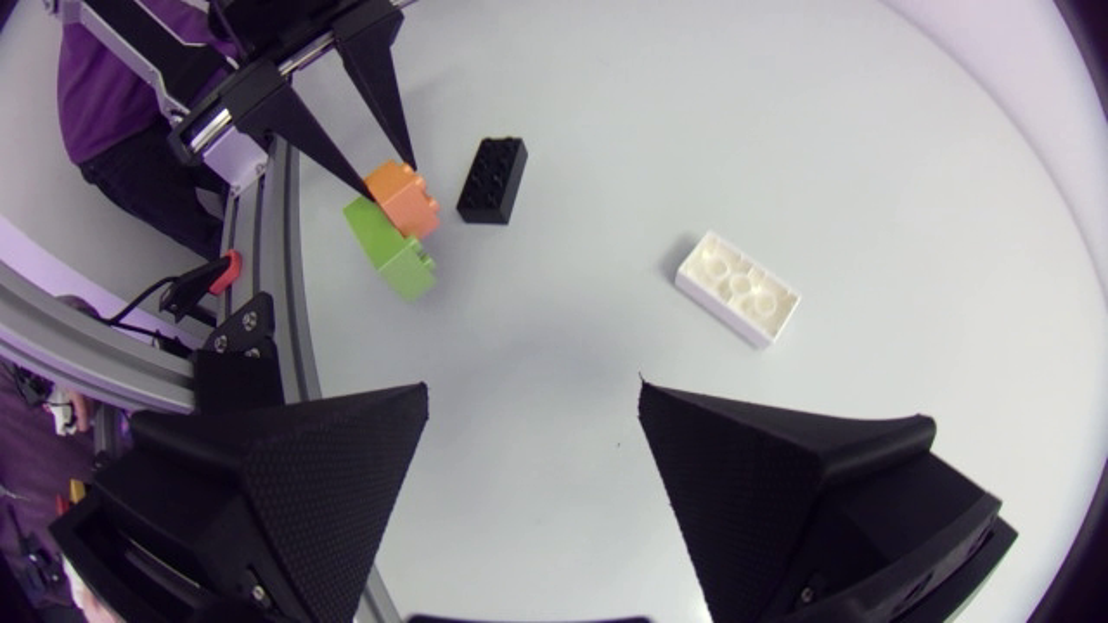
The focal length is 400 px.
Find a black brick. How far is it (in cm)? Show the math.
Position in the image: (490, 182)
Opposite edges: (467, 173), (519, 188)
Apparent size = √((519 - 467)² + (188 - 173)²) = 54 px
Actual size ≈ 3.6 cm
Depth = focal length · actual size / apparent size = 400 · 3.6 / 54 = 26.7 cm
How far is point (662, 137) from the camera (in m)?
0.26
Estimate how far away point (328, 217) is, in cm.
30.7
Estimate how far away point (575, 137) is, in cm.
27.6
